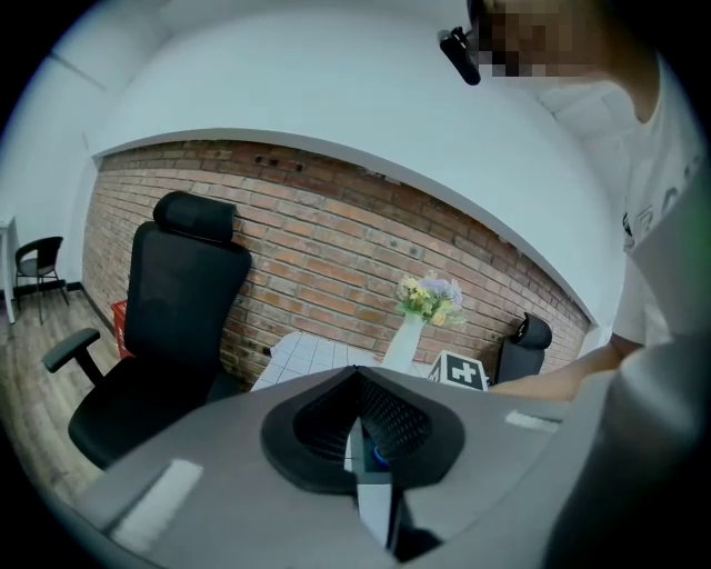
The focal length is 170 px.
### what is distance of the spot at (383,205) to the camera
Around 60.8 centimetres.

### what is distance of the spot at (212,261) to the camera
Around 50.5 centimetres.

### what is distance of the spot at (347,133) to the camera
Around 42.8 centimetres.

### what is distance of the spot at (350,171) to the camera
Around 58.3 centimetres.

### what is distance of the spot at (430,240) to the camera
Around 63.7 centimetres.

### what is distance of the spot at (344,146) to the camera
Around 43.9 centimetres.

